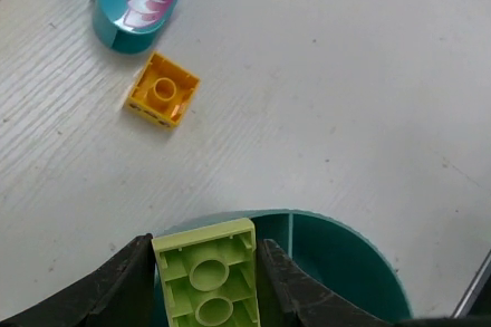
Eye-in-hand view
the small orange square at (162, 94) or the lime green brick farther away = the small orange square
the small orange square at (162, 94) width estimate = 3 cm
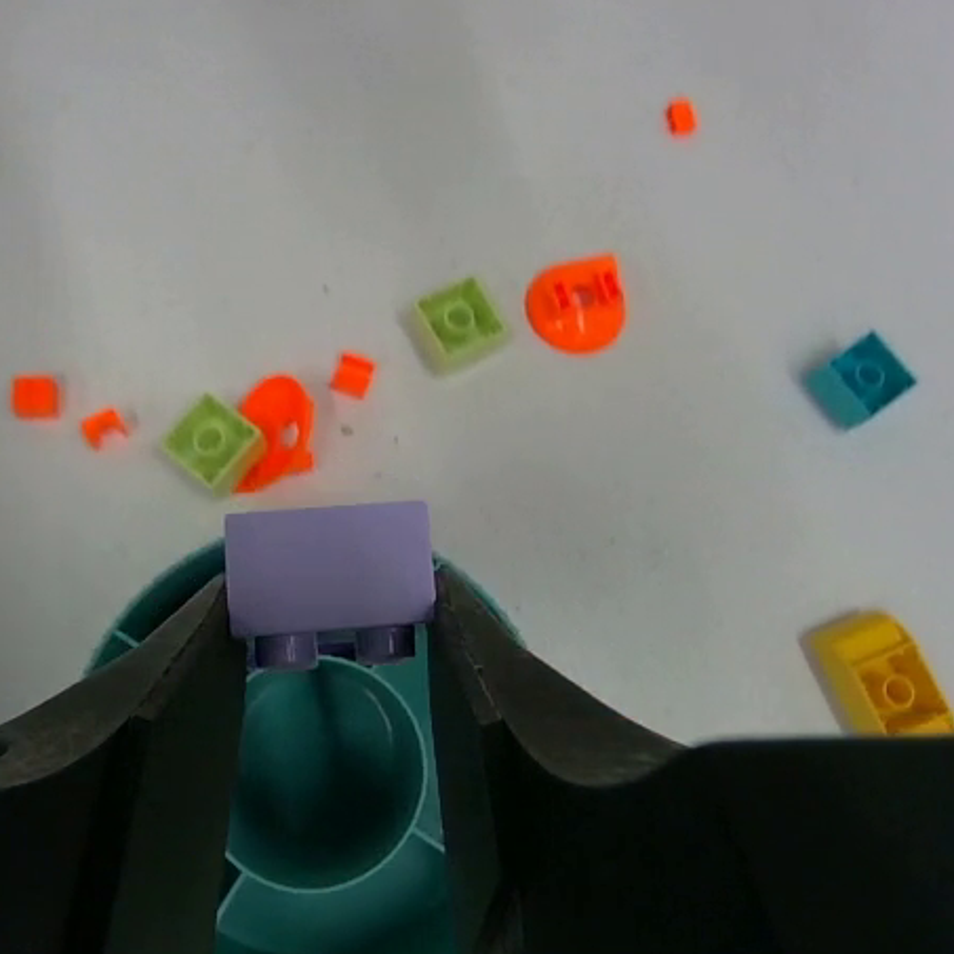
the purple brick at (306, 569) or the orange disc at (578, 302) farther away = the orange disc
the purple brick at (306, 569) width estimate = 2 cm
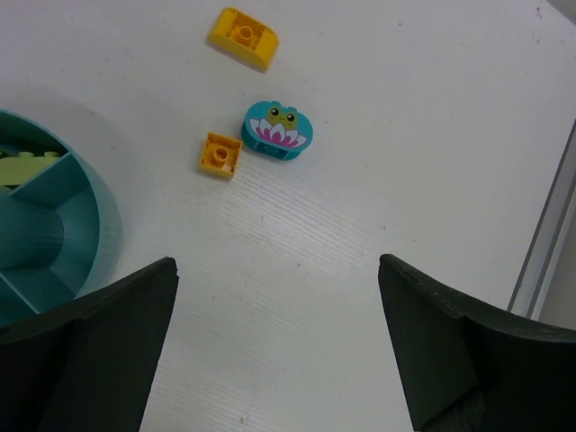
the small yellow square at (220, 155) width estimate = 3 cm
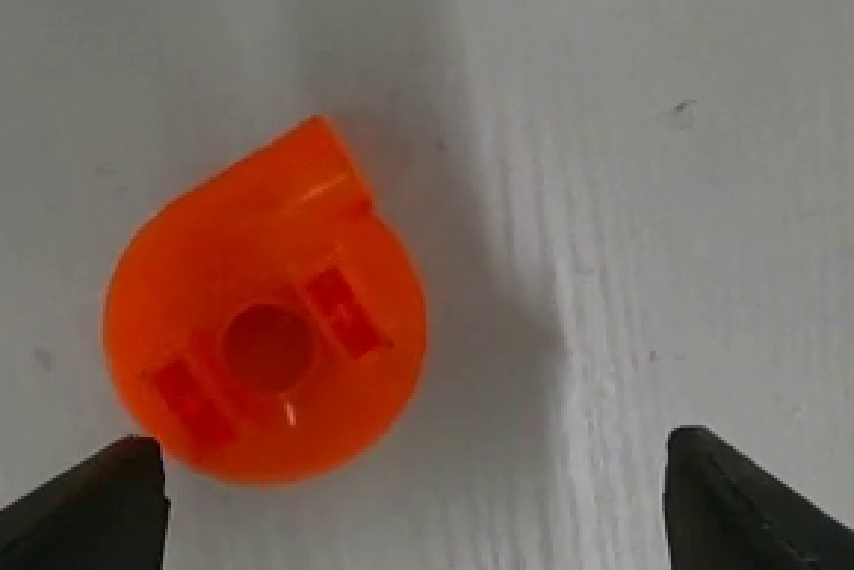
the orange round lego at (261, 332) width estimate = 4 cm
